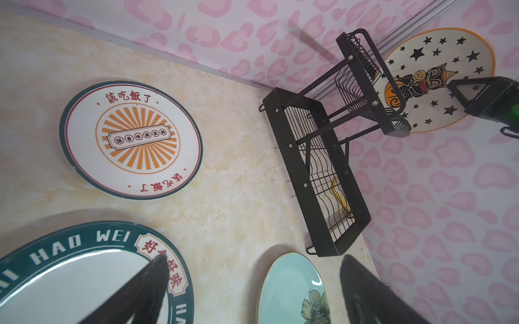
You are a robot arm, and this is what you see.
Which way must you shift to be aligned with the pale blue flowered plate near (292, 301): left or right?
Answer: Right
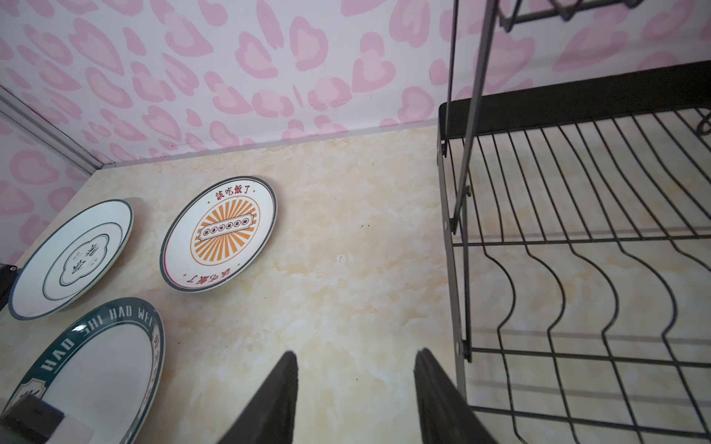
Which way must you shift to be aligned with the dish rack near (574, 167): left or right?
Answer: Right
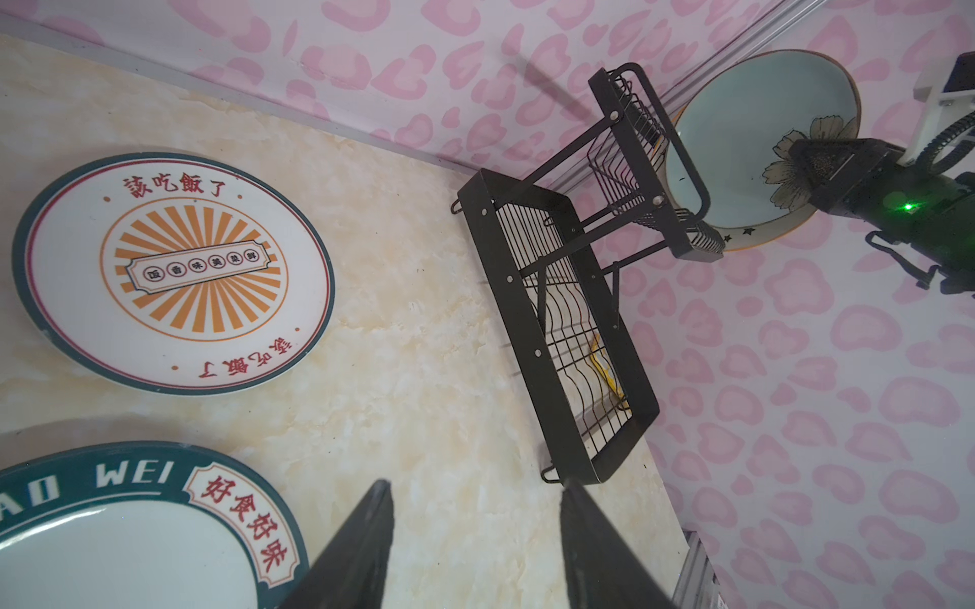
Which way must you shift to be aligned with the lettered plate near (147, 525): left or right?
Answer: Left
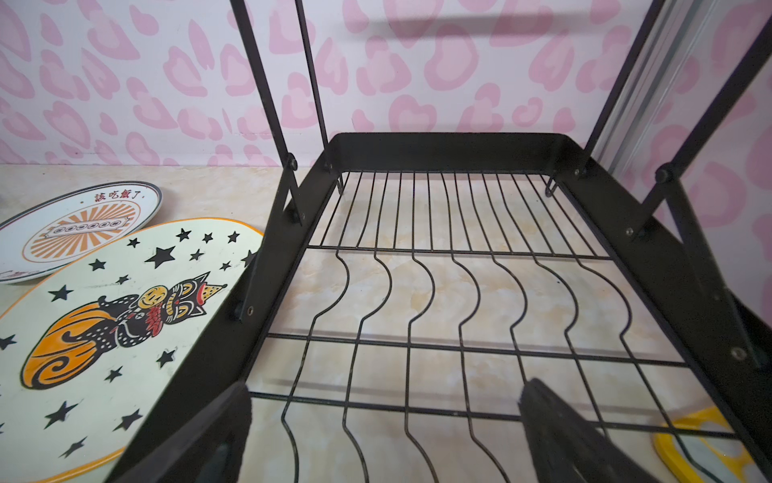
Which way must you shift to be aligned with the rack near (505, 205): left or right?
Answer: Right
